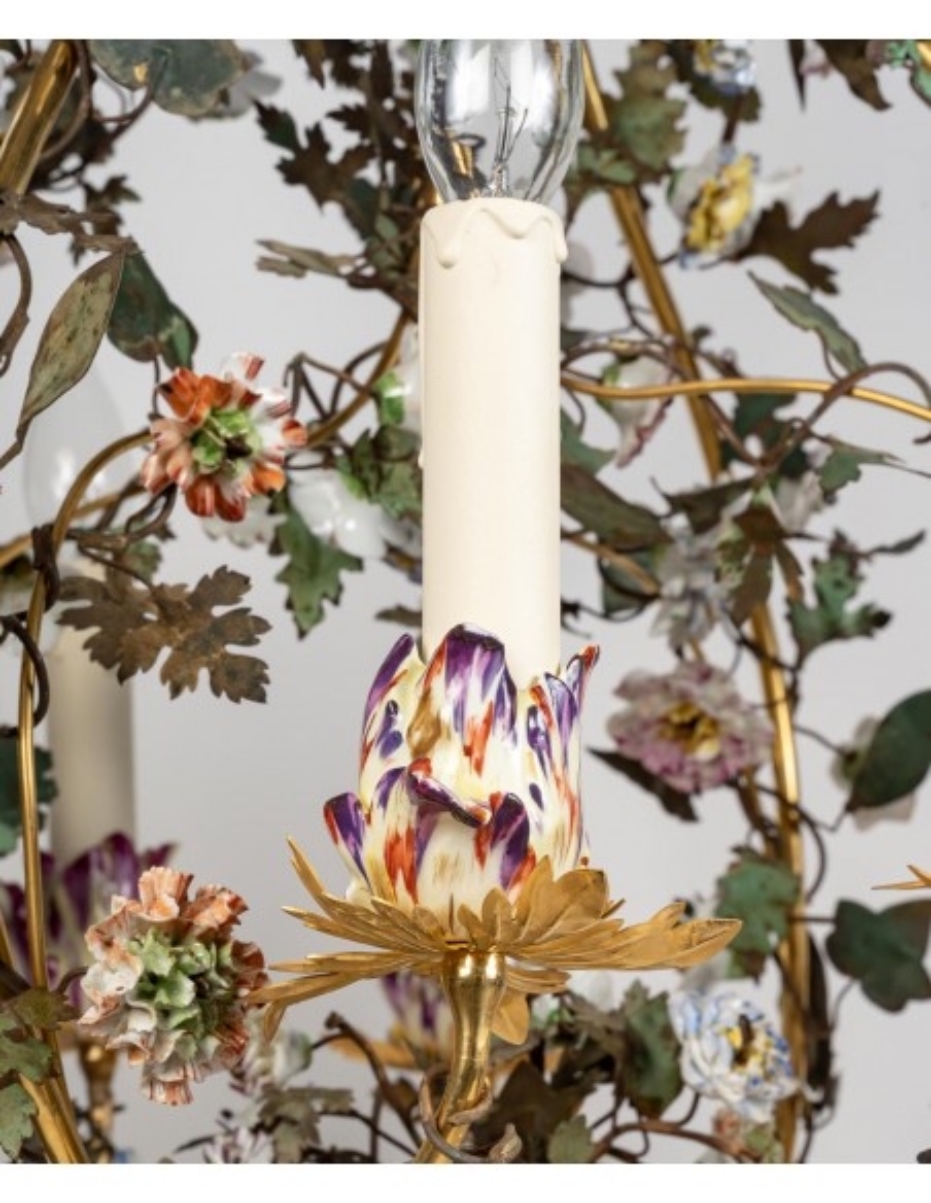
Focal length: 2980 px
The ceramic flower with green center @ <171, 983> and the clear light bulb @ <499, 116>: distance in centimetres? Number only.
21.1
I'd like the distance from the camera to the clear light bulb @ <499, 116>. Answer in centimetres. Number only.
60.2
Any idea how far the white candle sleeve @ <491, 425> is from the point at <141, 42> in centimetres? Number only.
24.8
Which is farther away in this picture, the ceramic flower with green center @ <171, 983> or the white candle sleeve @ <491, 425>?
ceramic flower with green center
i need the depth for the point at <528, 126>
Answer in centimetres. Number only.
60.4
